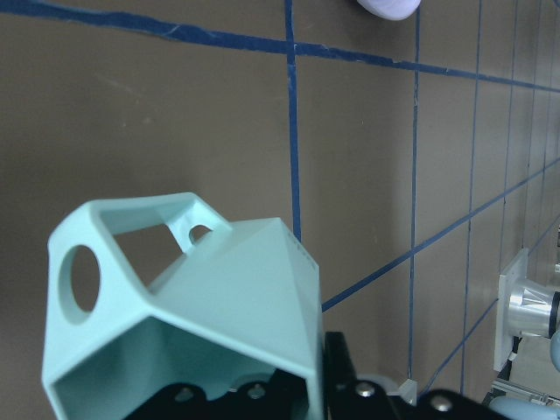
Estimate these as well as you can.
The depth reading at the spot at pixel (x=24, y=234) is 0.196 meters.
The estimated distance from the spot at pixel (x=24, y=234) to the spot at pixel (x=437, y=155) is 0.529 meters.
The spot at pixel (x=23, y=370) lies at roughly 0.199 meters from the camera.
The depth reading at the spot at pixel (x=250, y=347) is 0.115 meters.
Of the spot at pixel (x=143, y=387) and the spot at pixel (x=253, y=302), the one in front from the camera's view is the spot at pixel (x=253, y=302).
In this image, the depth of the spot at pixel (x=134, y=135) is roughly 0.233 meters.
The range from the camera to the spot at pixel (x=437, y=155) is 0.584 meters.
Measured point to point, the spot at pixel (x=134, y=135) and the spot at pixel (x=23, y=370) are 0.134 meters apart.
